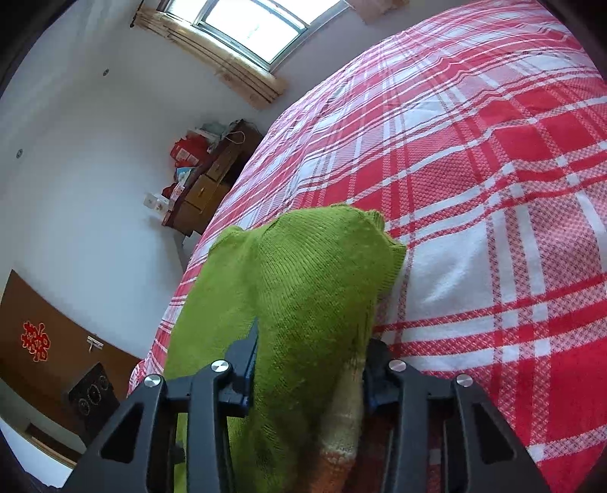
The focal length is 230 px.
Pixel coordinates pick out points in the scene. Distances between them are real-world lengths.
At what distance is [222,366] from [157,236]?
2.109 metres

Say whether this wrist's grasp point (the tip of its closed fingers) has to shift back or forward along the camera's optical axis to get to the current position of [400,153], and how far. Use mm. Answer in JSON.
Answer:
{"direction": "forward", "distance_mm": 27}

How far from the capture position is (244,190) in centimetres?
51.6

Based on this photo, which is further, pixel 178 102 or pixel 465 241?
pixel 178 102

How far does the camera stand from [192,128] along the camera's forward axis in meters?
1.829

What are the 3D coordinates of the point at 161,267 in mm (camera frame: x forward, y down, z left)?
(1727, 57, 1249)

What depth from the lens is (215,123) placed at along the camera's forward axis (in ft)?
6.503

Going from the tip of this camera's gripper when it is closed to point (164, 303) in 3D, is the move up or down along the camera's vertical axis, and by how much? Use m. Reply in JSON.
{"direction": "down", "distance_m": 0.326}

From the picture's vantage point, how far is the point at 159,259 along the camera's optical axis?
1729mm

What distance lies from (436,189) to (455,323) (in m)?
0.079

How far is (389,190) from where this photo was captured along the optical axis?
147 millimetres

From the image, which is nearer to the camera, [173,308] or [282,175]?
[282,175]

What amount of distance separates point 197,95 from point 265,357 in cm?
255.1

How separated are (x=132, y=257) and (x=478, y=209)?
2.132m

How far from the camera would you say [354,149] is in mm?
218

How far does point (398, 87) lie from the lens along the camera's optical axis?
22.5 cm

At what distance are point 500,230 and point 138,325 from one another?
2.101m

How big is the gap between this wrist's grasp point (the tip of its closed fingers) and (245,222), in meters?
0.283

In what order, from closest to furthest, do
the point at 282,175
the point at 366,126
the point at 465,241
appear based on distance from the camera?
the point at 465,241 → the point at 366,126 → the point at 282,175

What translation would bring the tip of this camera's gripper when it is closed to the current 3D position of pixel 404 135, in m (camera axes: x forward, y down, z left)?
(0.035, -0.142, -0.083)

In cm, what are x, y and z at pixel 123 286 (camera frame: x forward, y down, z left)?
(146.8, 21.3, 149.2)

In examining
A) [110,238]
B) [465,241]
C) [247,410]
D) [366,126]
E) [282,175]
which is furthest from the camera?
[110,238]

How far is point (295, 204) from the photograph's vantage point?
0.244 meters

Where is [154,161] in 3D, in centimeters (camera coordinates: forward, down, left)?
(177.4, -97.2, 147.9)

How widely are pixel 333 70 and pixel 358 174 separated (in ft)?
5.896

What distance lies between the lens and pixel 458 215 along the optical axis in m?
0.098

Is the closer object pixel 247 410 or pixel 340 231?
pixel 247 410
